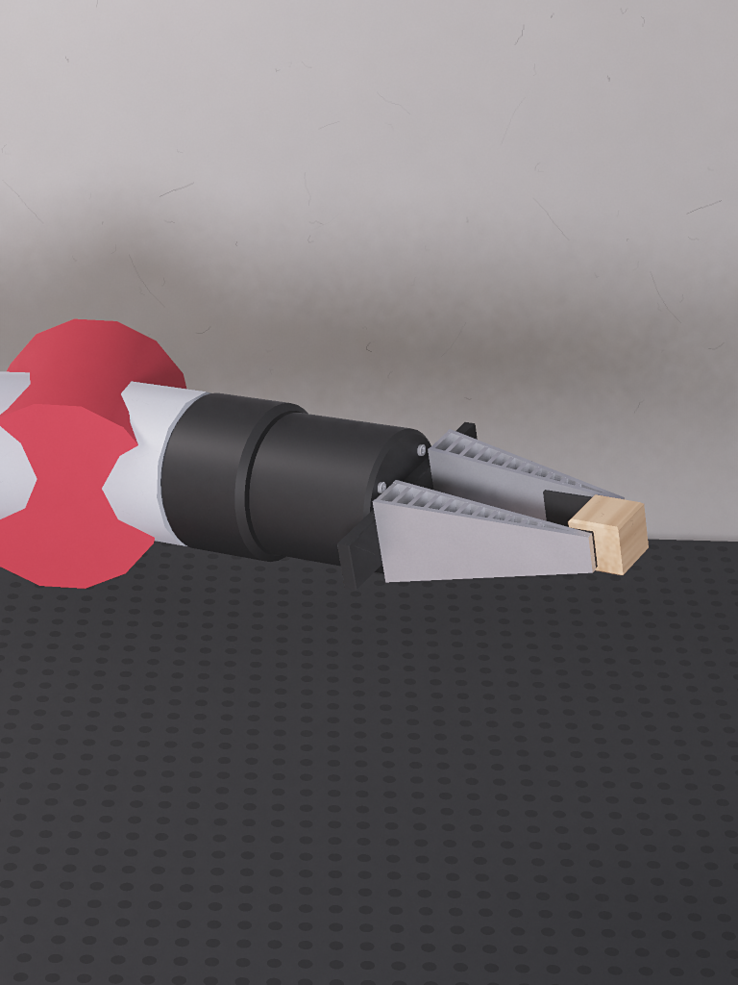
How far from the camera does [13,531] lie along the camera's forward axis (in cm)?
109.7

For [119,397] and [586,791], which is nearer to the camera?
[119,397]

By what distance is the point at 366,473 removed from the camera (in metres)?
1.020

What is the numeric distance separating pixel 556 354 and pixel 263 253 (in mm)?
199

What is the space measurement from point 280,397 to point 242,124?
0.184m

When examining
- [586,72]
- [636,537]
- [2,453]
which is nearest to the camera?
[636,537]

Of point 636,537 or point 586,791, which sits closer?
point 636,537

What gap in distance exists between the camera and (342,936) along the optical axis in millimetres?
1208

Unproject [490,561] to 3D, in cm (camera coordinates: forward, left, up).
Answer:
(100.2, -5.0, -2.8)

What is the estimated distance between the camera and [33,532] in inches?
43.18

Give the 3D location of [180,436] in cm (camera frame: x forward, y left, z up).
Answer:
(106.6, 8.2, 2.4)

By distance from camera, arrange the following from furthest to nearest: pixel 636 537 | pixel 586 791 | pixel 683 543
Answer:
pixel 683 543, pixel 586 791, pixel 636 537

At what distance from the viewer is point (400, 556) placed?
1.017 m

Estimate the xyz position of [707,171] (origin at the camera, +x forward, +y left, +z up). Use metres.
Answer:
(1.518, -0.210, 0.199)

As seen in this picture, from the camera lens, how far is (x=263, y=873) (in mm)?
1253

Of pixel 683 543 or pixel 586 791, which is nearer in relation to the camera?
pixel 586 791

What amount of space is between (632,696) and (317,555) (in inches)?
16.88

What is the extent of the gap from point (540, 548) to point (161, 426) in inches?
7.36

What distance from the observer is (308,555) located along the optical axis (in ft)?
3.450

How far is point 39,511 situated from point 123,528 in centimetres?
3.8

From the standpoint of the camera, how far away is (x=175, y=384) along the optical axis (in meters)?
1.151

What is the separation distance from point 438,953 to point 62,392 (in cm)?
33.9

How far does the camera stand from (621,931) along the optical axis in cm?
122.1
